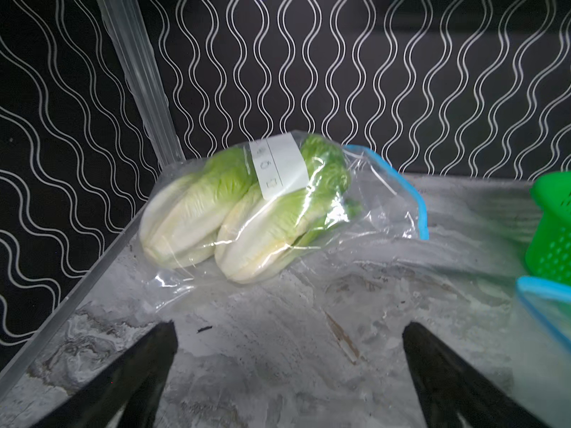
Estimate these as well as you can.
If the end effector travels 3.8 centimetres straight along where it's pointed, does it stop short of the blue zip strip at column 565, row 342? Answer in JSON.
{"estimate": true}
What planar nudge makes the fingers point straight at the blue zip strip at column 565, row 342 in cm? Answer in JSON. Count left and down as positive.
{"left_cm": -26.8, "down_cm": 13.2}
